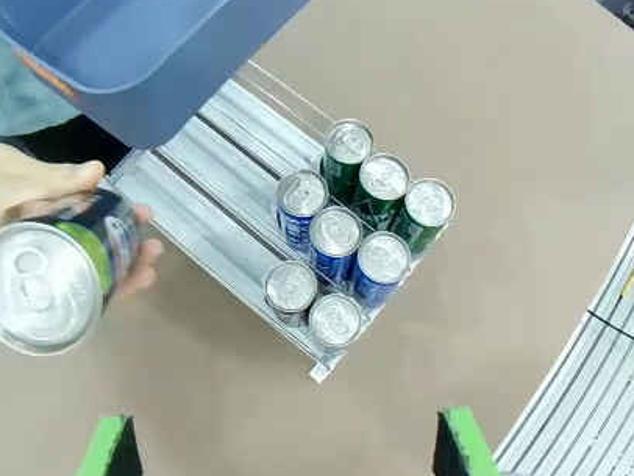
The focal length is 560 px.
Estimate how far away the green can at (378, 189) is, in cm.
57.3
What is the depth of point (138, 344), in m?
0.660
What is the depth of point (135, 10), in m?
0.491
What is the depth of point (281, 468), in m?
0.619
